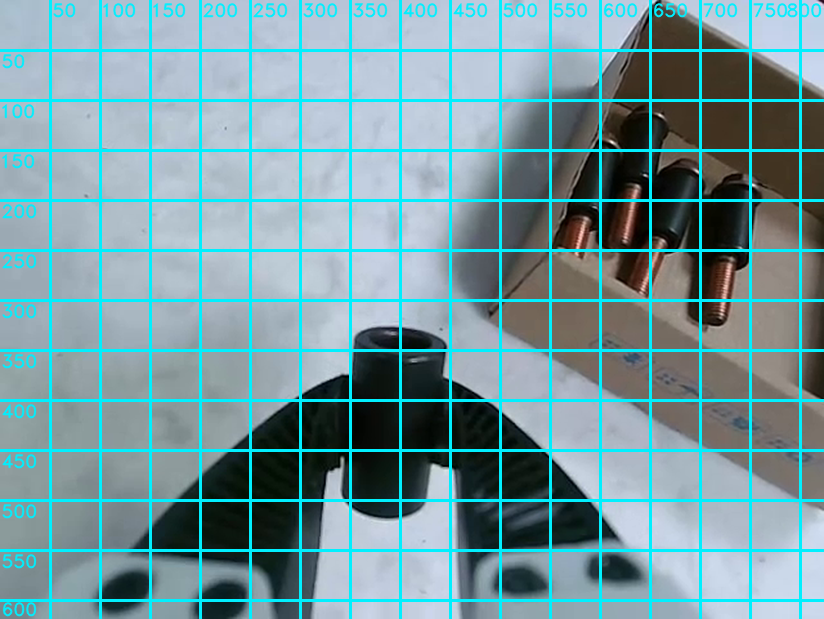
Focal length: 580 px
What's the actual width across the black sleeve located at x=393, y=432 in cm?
2.4
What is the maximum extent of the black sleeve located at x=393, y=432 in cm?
4.1
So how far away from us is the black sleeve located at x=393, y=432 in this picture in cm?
12.0
